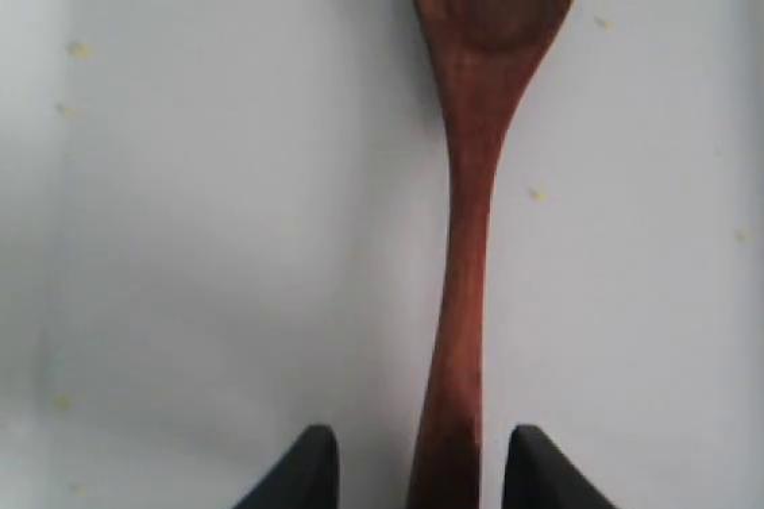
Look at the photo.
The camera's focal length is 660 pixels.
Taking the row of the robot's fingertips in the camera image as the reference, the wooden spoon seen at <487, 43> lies above it.
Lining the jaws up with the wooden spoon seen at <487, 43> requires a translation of 14 millimeters to the right and 72 millimeters up.
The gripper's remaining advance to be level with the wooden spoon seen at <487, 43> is 51 millimeters.
